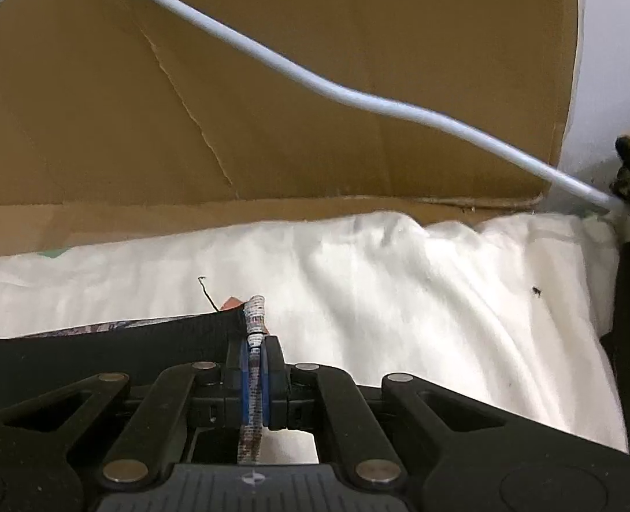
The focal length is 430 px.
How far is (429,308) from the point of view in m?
0.23

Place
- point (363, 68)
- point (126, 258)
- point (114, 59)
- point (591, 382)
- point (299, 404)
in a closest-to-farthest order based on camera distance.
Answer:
point (299, 404) → point (591, 382) → point (363, 68) → point (114, 59) → point (126, 258)

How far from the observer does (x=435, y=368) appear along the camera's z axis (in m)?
0.21

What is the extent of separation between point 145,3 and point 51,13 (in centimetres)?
9.0

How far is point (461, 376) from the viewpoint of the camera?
0.20 m

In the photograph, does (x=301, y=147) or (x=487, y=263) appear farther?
(x=301, y=147)

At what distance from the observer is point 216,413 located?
0.09 metres

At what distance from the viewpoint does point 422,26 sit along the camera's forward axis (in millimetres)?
197

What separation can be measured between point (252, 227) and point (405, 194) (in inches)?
4.48

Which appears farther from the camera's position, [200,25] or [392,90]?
[392,90]

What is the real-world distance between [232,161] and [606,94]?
277 millimetres

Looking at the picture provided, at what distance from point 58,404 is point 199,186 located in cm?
29.8

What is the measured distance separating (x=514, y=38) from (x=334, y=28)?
98 millimetres

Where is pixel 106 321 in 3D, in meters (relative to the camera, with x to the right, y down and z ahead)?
(-0.148, 0.048, 0.281)

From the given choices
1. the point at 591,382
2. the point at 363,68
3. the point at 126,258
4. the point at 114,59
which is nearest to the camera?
the point at 591,382

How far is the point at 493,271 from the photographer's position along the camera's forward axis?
23.2 centimetres

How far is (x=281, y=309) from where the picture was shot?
0.843ft

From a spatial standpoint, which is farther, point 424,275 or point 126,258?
point 126,258

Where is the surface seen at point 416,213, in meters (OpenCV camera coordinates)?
(0.072, -0.030, 0.300)

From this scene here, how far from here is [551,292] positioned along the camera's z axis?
0.22m

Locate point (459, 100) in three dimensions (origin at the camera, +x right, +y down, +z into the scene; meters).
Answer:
(0.086, -0.088, 0.229)

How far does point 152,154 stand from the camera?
0.33 m

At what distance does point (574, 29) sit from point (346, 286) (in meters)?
0.20
